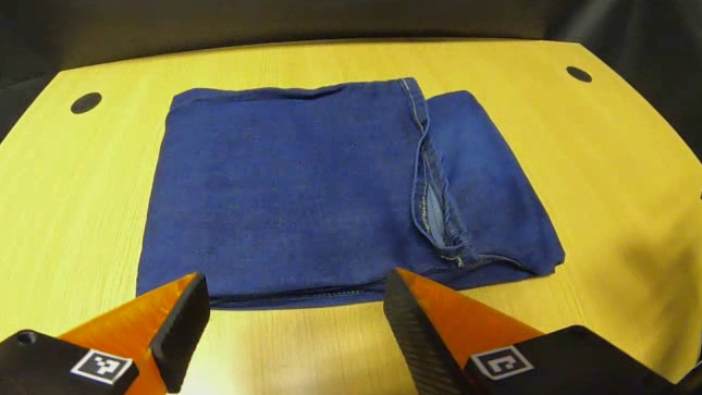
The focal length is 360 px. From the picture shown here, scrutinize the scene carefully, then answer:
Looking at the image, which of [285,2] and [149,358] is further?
[285,2]

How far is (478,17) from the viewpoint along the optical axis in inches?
19.15

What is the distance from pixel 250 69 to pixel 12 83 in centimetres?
50.2

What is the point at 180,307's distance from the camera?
107mm

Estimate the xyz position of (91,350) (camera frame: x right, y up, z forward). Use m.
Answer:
(-0.063, -0.051, 0.065)

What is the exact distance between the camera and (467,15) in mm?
481

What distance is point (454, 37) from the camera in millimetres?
522

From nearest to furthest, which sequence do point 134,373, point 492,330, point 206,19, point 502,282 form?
point 134,373 < point 492,330 < point 502,282 < point 206,19

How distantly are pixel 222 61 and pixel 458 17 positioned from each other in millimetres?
394

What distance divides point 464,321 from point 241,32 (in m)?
0.510

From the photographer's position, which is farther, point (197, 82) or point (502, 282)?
point (197, 82)

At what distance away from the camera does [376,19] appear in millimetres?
465

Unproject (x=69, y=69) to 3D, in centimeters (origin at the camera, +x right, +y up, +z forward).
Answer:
(-48.9, 23.6, 41.9)

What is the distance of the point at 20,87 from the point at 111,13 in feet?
0.964

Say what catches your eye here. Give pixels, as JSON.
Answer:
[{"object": "yellow wooden table", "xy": [57, 220]}, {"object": "blue jeans", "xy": [318, 187]}]

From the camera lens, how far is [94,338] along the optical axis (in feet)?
0.244

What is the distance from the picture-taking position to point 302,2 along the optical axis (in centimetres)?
41.9

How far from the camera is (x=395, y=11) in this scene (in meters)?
0.456
